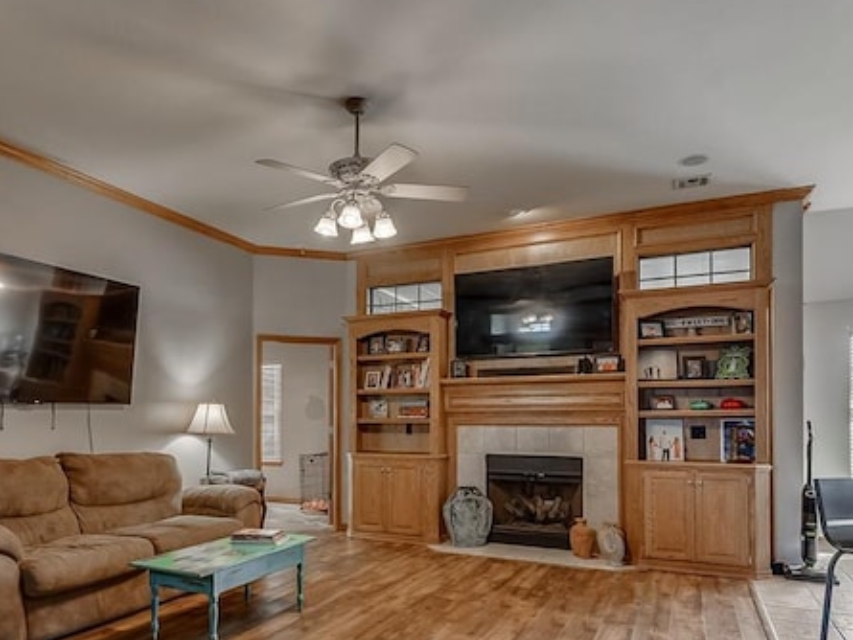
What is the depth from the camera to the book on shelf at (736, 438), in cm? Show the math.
Edges: (740, 419), (740, 463)
Physical size parallel to the image plane ≈ 34.9 cm
Apparent size = 463 - 419 = 44 px
Focal length ≈ 620 px
Distance from the camera = focal length * physical size / apparent size = 620 * 34.9 / 44 = 491.8 cm
